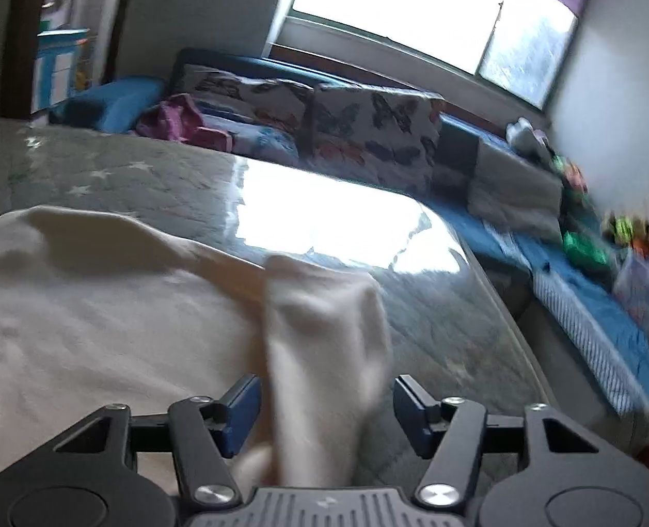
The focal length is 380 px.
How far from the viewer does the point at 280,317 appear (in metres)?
0.181

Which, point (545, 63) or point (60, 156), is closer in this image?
point (60, 156)

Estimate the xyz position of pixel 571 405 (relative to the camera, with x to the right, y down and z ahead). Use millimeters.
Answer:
(875, 486, 1082)

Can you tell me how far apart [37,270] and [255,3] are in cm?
185.1

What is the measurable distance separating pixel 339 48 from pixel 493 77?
117.2cm

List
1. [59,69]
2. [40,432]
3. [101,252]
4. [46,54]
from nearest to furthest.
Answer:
[40,432]
[101,252]
[46,54]
[59,69]

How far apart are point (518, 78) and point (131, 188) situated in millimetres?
2992

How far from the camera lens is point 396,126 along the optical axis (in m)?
1.680

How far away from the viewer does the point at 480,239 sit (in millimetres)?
1504

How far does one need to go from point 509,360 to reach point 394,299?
10.9 centimetres

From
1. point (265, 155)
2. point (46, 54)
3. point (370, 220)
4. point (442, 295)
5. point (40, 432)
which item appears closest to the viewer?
point (40, 432)

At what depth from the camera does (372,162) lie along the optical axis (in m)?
1.696

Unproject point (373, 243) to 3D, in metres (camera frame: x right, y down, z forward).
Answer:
(0.048, -0.020, 0.377)

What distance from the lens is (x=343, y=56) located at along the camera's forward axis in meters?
2.230

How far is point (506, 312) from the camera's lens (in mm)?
348

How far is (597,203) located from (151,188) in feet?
8.153

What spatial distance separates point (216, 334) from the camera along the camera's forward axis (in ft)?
0.699

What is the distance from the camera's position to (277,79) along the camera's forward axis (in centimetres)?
160.6

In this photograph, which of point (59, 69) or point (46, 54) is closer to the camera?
point (46, 54)

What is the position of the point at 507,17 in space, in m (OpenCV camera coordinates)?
(1.333, -1.839, 2.166)

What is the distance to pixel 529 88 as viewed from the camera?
2.455 m

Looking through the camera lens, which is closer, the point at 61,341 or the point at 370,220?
the point at 61,341

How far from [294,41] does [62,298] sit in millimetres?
2443
